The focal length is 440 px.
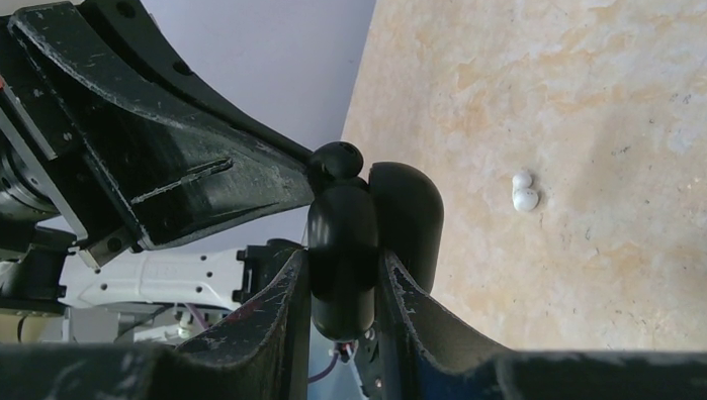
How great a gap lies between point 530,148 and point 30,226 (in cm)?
33.1

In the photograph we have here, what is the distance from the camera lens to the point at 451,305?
1.249 ft

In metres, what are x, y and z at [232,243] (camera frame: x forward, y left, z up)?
(0.809, 0.223, -0.081)

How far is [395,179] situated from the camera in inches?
5.57

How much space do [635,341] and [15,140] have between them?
0.968 feet

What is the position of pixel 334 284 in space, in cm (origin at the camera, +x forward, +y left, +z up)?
(13.5, 0.6, -2.6)

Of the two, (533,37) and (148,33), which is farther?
(533,37)

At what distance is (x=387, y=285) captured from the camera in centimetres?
11.1

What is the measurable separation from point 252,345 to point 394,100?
51.1cm

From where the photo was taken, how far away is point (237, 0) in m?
0.668

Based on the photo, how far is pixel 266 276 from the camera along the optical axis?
0.490 metres

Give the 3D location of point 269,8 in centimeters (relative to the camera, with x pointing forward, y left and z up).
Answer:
(68.5, 13.2, 30.1)

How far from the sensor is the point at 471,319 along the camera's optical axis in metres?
0.352

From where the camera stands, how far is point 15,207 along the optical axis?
9.00 inches

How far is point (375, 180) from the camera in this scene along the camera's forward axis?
5.58 inches

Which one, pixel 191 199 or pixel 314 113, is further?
pixel 314 113

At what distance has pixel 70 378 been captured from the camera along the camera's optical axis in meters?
0.033

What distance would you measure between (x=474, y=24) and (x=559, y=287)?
0.839 ft

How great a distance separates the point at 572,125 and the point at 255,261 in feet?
1.158

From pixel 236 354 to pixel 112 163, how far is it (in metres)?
0.132

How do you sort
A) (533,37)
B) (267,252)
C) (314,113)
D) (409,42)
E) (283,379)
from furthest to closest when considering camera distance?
(314,113) → (409,42) → (267,252) → (533,37) → (283,379)

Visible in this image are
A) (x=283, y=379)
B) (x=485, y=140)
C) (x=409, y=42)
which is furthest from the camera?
(x=409, y=42)
